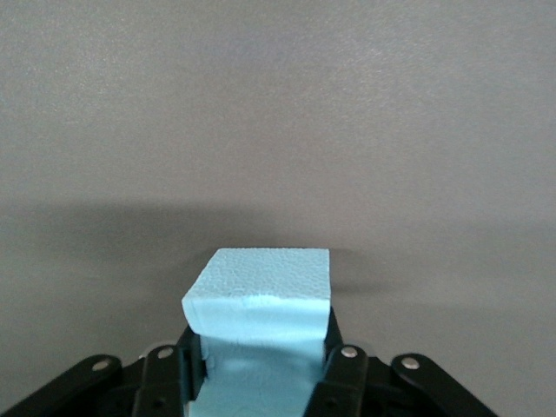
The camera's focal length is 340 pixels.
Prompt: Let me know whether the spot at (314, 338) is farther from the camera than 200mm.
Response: No

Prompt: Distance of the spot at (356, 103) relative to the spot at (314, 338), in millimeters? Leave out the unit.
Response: 124

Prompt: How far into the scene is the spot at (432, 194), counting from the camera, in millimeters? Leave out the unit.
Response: 193

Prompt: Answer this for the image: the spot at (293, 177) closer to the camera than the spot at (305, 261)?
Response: No

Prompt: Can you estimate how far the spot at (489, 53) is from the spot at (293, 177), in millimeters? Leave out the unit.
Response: 126

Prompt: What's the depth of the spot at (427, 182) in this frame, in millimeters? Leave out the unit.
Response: 192

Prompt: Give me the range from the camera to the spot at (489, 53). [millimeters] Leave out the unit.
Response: 180

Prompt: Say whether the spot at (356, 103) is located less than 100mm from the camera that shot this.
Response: No

